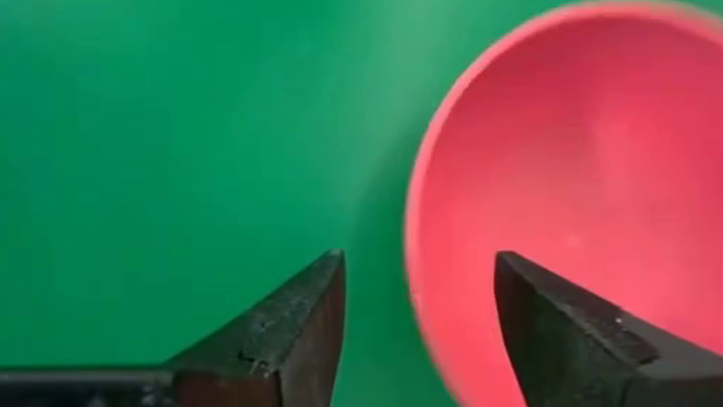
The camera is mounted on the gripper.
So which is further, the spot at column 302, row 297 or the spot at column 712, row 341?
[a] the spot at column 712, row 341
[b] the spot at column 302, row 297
a
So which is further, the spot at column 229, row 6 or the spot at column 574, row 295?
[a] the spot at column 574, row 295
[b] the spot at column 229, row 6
b
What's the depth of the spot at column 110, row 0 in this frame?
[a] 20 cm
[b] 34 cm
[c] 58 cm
a
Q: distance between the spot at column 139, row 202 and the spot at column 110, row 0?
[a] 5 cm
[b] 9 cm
b
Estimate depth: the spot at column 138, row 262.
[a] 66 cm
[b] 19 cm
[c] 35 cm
b
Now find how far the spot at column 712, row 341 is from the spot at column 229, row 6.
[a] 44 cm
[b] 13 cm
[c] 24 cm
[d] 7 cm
c
